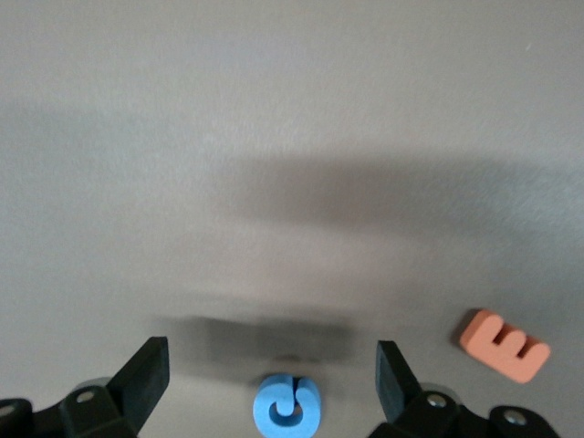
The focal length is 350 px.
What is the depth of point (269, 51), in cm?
15.2
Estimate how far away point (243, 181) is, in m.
0.16
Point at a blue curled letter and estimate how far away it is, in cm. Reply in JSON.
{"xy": [276, 401], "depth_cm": 16.6}
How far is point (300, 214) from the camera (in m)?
0.16
